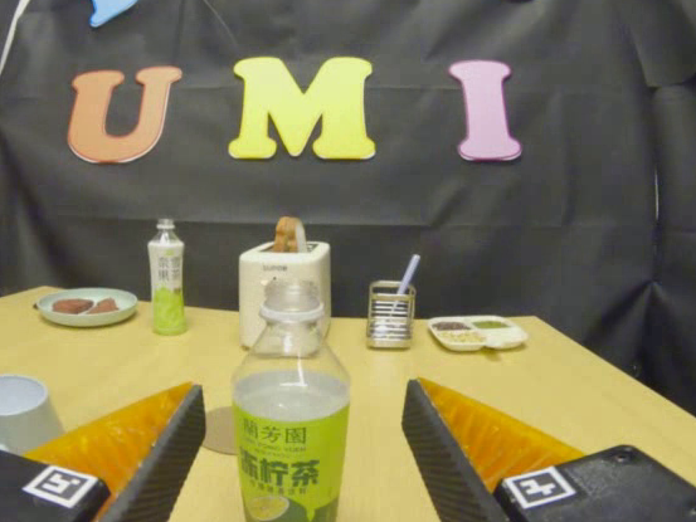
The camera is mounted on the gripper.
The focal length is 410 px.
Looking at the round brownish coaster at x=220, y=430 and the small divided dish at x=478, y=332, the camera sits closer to the round brownish coaster.
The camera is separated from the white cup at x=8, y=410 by 17.8 centimetres.
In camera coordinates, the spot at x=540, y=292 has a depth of 77.9 centimetres.
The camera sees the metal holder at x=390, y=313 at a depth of 58.7 centimetres.
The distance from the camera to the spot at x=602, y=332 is 76.6 centimetres.
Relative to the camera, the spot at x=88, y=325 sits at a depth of 54.4 centimetres.
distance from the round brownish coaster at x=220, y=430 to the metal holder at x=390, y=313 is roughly 32.6 centimetres
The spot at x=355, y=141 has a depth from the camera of 78.1 centimetres.
